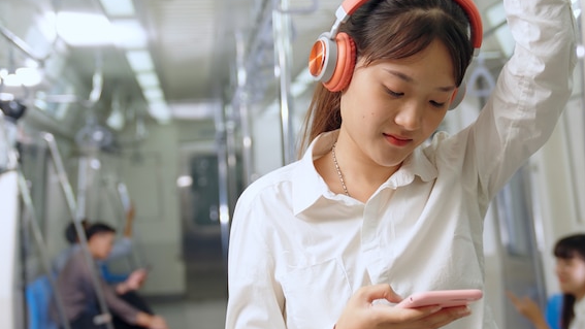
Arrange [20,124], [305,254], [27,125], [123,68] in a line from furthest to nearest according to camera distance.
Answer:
[123,68] > [27,125] > [20,124] > [305,254]

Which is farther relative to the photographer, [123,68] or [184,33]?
[123,68]

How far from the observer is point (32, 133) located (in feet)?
17.4

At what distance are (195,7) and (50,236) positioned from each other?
8.45 ft

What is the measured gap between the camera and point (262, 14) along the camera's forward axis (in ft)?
11.8

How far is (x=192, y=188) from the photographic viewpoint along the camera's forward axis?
8.03m

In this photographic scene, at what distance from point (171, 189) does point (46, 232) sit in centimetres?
236

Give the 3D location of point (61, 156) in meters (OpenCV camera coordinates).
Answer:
(-2.38, -0.09, 6.71)

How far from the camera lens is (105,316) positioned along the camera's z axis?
15.0 feet

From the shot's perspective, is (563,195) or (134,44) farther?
(134,44)

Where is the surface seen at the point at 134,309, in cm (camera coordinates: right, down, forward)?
(-123, 113, 507)

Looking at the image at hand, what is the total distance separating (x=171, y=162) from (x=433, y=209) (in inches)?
283

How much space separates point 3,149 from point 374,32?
295 centimetres

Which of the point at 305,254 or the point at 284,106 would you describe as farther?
the point at 284,106

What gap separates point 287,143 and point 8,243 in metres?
1.95

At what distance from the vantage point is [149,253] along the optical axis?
795 cm

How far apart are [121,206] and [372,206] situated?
7028 mm

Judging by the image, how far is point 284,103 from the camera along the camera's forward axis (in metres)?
2.25

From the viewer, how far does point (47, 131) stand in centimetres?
617

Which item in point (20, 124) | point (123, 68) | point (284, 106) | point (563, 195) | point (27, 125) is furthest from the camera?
point (123, 68)

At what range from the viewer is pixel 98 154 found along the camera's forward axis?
23.9ft

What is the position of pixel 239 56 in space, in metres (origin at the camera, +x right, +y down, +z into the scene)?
(-0.38, -0.78, 4.73)

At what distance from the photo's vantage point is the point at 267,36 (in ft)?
11.7
